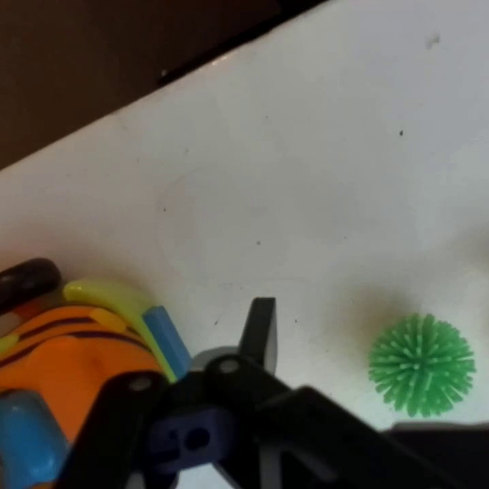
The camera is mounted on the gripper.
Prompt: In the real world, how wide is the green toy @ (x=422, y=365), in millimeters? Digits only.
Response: 36

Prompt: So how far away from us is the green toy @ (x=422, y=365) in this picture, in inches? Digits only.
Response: 7.1

